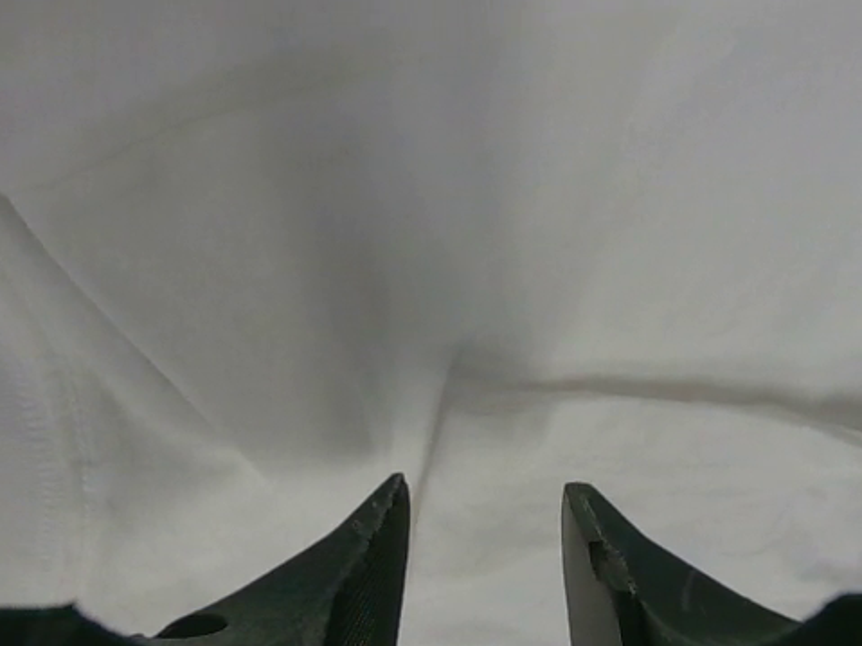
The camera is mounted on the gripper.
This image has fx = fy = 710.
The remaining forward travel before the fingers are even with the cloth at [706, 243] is 1.6in.
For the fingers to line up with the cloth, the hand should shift 1.8in right.
